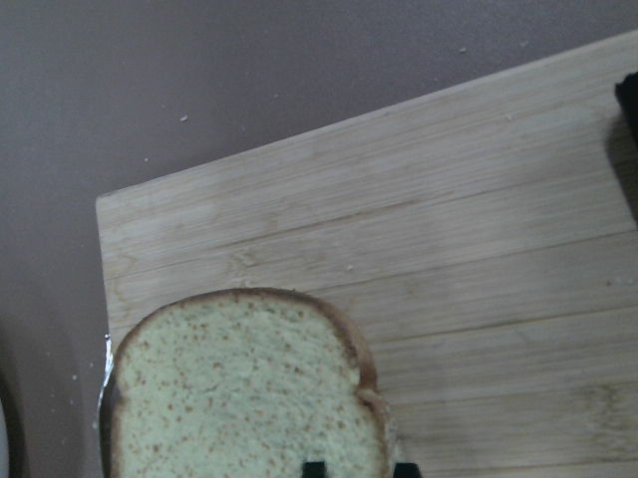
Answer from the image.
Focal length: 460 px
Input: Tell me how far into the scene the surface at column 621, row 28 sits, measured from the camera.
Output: roughly 16 centimeters
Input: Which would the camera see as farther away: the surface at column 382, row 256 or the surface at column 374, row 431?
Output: the surface at column 382, row 256
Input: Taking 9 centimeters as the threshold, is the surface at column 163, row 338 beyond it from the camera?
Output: yep
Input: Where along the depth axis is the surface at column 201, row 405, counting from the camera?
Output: roughly 16 centimeters
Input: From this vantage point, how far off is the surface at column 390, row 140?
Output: roughly 17 centimeters
